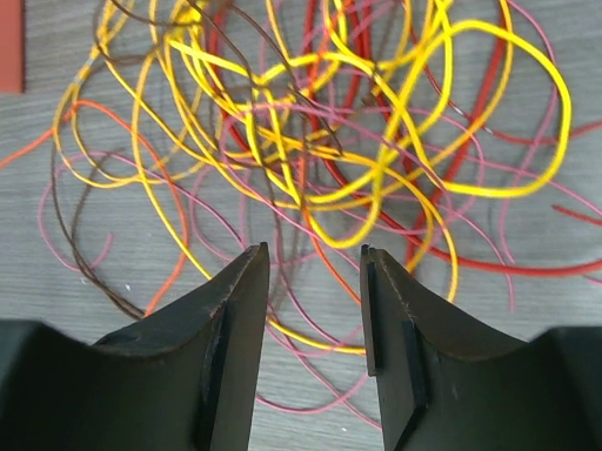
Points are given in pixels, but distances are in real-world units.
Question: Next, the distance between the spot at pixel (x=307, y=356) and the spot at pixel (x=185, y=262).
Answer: ~8.3 centimetres.

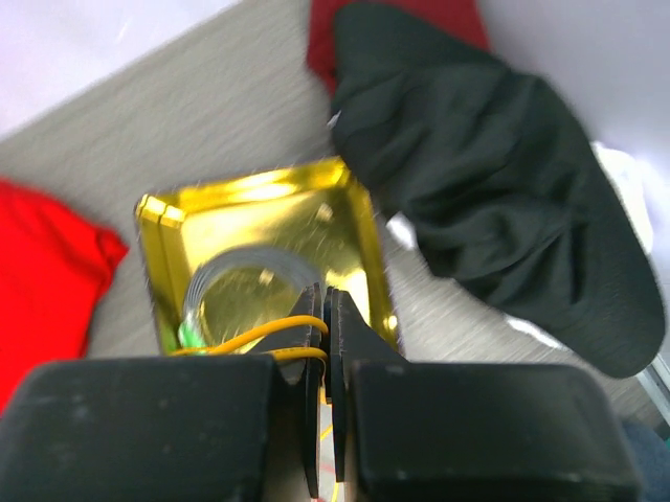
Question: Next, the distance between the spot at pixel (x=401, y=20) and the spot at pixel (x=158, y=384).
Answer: ~32.9 centimetres.

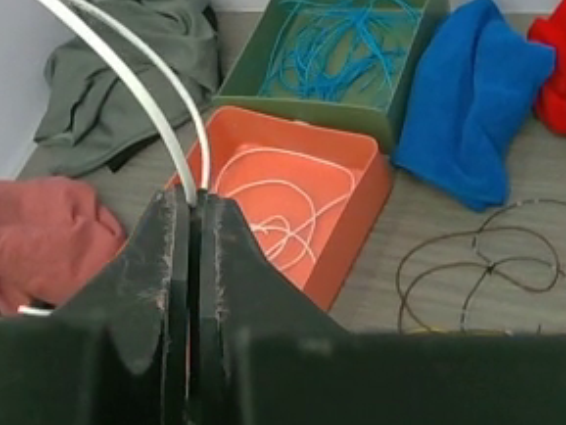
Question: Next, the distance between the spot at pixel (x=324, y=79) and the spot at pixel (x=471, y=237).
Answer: ~24.5 centimetres.

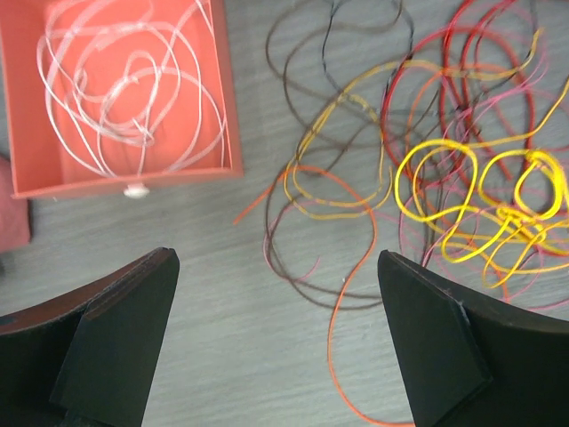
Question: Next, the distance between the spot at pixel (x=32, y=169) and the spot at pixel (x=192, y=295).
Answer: ~18.0 centimetres.

